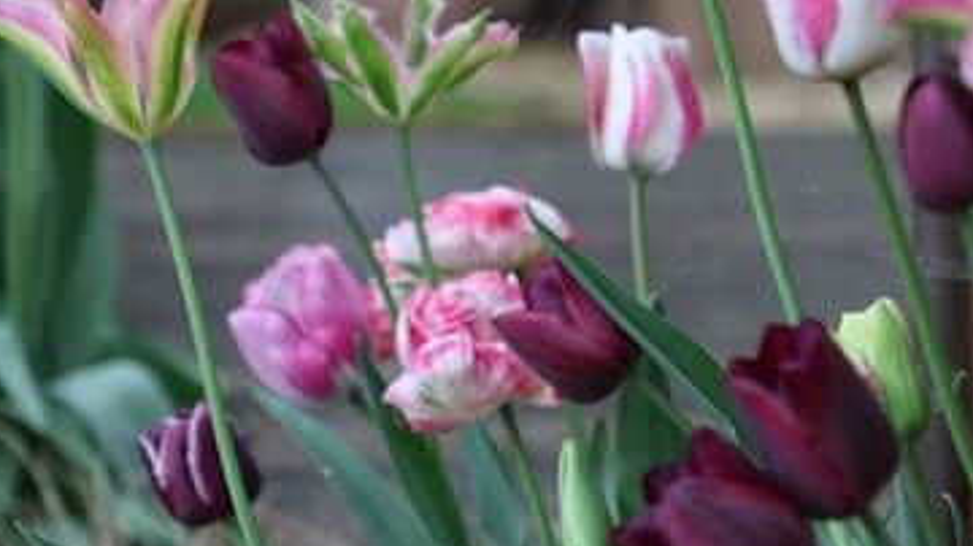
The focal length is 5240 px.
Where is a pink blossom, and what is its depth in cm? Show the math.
Pixel: (460, 355)
Opposite edges: (433, 433), (485, 271)
Size in pixels = √((485 − 433)² + (433 − 271)²) = 170 px
Actual size ≈ 5.1 cm
Distance = focal length × actual size ÷ size in pixels = 5240 × 5.1 ÷ 170 = 157.2 cm
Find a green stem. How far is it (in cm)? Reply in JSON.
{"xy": [236, 479], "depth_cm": 160.5}
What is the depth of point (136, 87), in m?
1.516
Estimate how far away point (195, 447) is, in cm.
164.7
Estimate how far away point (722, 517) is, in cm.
128.5
